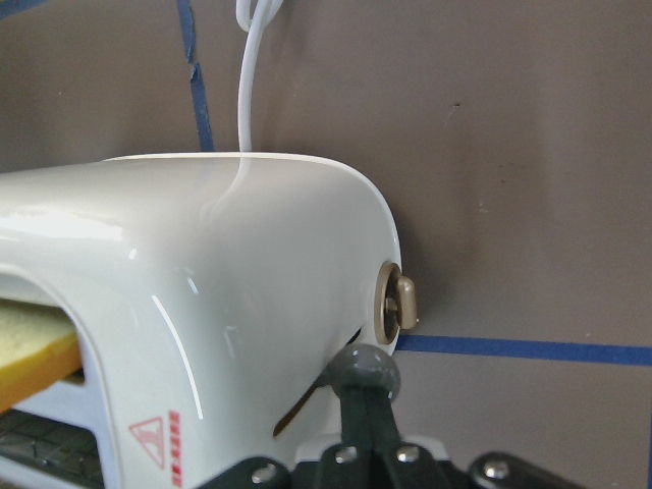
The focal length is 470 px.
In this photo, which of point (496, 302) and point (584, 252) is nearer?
point (584, 252)

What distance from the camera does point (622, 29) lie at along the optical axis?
0.203 metres

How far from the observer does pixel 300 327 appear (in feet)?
0.512

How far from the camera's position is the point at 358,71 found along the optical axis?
25.0cm

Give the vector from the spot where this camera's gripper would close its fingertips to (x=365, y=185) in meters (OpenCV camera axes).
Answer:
(0.006, -0.086, 0.072)

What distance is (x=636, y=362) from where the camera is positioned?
0.764 ft

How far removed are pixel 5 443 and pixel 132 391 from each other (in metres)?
0.102

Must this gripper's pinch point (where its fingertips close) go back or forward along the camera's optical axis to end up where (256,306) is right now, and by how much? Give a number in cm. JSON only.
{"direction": "back", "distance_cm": 1.9}

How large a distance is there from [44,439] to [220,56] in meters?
0.215

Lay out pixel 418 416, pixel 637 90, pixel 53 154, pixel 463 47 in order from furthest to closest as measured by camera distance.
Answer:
pixel 53 154
pixel 418 416
pixel 463 47
pixel 637 90

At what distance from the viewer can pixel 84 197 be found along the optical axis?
15.8 cm

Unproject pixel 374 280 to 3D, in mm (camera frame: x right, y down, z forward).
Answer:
(20, 16, 210)

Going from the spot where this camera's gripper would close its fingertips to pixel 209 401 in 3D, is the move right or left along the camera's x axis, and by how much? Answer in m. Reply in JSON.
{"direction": "left", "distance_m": 0.043}

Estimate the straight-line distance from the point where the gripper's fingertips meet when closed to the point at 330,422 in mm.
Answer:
15

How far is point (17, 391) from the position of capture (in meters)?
0.136

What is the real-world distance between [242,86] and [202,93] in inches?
1.48

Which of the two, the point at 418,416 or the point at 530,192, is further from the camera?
the point at 418,416

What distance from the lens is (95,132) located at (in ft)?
1.075

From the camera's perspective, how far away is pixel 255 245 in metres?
0.151

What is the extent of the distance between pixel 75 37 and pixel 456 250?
28.2 cm

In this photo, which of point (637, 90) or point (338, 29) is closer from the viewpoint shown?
point (637, 90)

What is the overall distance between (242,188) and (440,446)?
0.391 ft

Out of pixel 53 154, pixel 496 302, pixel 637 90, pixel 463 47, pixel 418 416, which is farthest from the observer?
pixel 53 154

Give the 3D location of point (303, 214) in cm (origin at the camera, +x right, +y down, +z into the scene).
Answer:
(-0.9, -1.1, 17.9)

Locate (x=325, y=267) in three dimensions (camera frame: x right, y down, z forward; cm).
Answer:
(-0.1, 0.9, 17.6)

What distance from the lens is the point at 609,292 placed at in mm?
230

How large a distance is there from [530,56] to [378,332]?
14.5 centimetres
